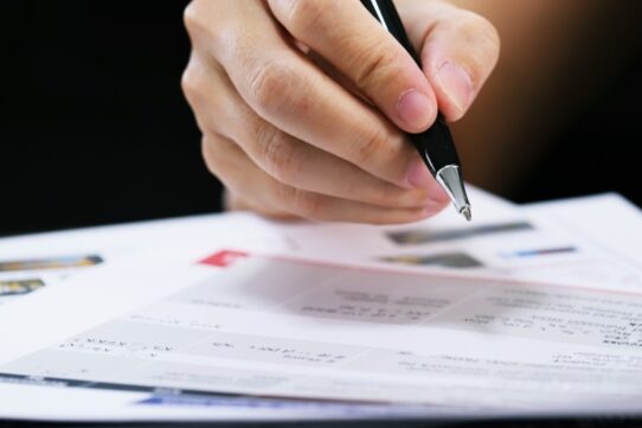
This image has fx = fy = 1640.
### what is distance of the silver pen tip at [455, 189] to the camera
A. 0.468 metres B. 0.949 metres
A

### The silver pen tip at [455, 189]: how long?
0.017 metres.

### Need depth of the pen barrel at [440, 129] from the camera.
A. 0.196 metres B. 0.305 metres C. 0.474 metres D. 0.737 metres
C

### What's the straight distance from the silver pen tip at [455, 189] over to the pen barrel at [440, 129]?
0.019 metres.

